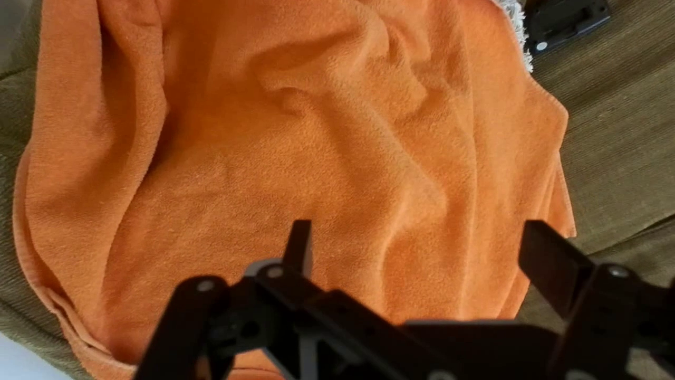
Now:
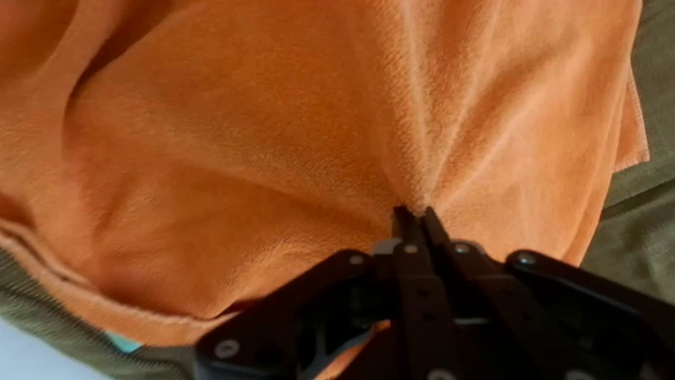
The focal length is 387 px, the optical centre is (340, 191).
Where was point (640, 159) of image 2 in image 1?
[569, 234]
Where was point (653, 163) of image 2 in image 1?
[580, 238]
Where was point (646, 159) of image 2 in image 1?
[574, 235]
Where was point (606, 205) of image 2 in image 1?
hidden
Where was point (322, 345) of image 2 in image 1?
on the gripper
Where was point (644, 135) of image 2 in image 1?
[571, 217]
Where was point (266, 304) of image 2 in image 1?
on the gripper
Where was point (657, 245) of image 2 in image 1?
hidden
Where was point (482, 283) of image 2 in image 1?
on the gripper
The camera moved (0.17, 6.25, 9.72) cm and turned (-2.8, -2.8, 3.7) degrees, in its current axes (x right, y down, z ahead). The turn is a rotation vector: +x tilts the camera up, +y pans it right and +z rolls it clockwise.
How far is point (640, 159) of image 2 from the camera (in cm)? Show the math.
Same point in image 1: (569, 234)
Lens distortion: small
With the camera's turn undone = (569, 234) rotated by (2.8, 2.8, -3.7) degrees = (596, 200)
Shift in x = 596 - 640 = -44 px
Pixels from centre = 596 - 340 = 256 px
Depth = (focal length × move right - pixels from centre × move ahead) / shift = (387 × 0.17 - 256 × 9.72) / (-44) = (65.79 - 2488.32) / (-44) = -2422.53 / (-44) = 55.1 cm
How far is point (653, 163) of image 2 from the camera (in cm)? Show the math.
Same point in image 1: (580, 238)
Lens distortion: small
With the camera's turn undone = (580, 238) rotated by (2.8, 2.8, -3.7) degrees = (608, 204)
Shift in x = 608 - 653 = -45 px
Pixels from centre = 608 - 340 = 268 px
Depth = (focal length × move right - pixels from centre × move ahead) / shift = (387 × 0.17 - 268 × 9.72) / (-45) = (65.79 - 2604.96) / (-45) = -2539.17 / (-45) = 56.4 cm
